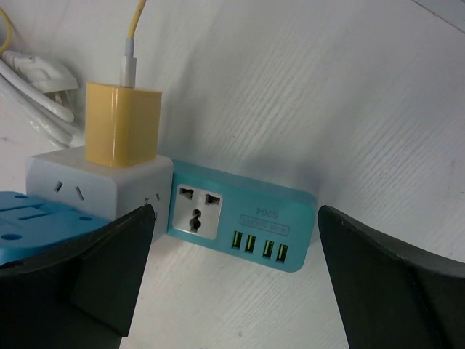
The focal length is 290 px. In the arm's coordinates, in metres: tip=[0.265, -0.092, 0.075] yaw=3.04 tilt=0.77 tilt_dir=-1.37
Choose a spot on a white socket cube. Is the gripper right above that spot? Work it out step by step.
White socket cube: at (98, 185)
Spot straight below the gripper: (252, 199)
Offset right in the image ≈ -0.066 m
Offset up in the image ≈ 0.015 m
Image right, in the arm's axes = (cos(yaw), sin(yaw)) = (cos(3.04), sin(3.04)) = (-0.995, 0.101)
Image up, in the arm's axes = (-sin(yaw), cos(yaw)) = (-0.101, -0.995)
Move = offset right × image right + offset up × image up = -0.066 × (-0.995, 0.101) + 0.015 × (-0.101, -0.995) = (0.064, -0.022) m
New position = tip + move = (0.265, -0.092) + (0.064, -0.022) = (0.329, -0.114) m
Length of the move = √(0.064² + (-0.022)²) = 0.068 m
Lined up (within 0.02 m)? 0.068 ≥ 0.02, so no
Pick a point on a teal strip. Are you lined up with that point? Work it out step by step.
Teal strip: at (240, 218)
Spot straight below the gripper: (252, 199)
Offset right in the image ≈ -0.008 m
Offset up in the image ≈ -0.013 m
Image right, in the arm's axes = (cos(yaw), sin(yaw)) = (cos(3.04), sin(3.04)) = (-0.995, 0.101)
Image up, in the arm's axes = (-sin(yaw), cos(yaw)) = (-0.101, -0.995)
Move = offset right × image right + offset up × image up = -0.008 × (-0.995, 0.101) + (-0.013) × (-0.101, -0.995) = (0.009, 0.012) m
New position = tip + move = (0.265, -0.092) + (0.009, 0.012) = (0.274, -0.080) m
Length of the move = √(0.009² + 0.012²) = 0.015 m
Lined up (within 0.02 m)? 0.015 < 0.02, so yes
